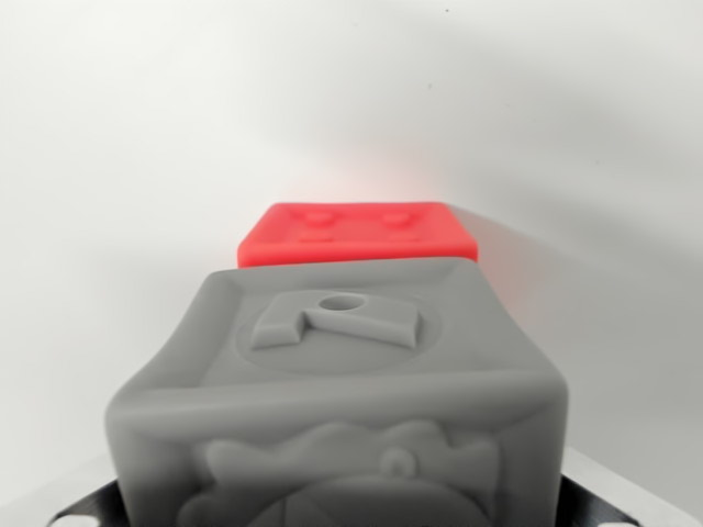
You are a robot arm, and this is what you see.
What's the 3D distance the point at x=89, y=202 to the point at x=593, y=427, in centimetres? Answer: Looks like 18 cm.
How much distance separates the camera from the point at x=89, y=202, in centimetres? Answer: The depth is 17 cm.
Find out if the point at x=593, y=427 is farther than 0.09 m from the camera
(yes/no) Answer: yes
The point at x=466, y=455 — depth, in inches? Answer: The point at x=466, y=455 sits about 3 in away.
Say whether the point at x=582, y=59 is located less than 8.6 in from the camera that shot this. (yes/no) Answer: yes
